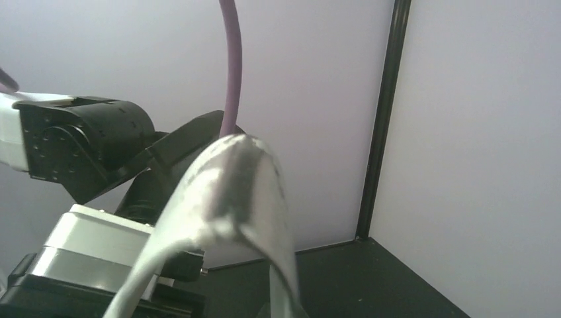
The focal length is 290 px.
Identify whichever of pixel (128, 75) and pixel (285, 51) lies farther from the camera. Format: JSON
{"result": "pixel (285, 51)"}

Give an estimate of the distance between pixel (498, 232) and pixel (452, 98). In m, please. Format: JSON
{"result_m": 0.290}

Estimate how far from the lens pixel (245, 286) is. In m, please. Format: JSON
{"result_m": 0.642}

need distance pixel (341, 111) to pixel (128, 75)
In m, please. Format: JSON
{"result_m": 0.512}

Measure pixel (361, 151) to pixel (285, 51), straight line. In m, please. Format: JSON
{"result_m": 0.365}

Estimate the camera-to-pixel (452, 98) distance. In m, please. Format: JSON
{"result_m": 0.628}

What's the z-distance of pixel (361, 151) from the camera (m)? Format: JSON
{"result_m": 0.838}

